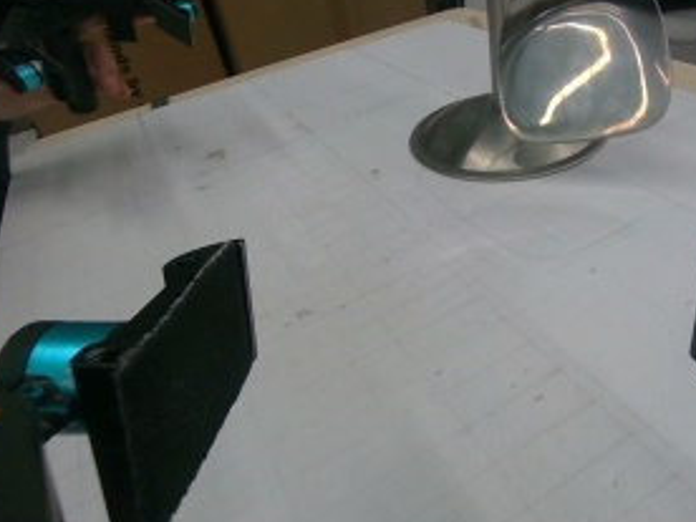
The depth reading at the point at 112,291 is 35 centimeters.
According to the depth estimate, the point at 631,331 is 23 centimeters from the camera.
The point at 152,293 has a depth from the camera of 34 centimeters.
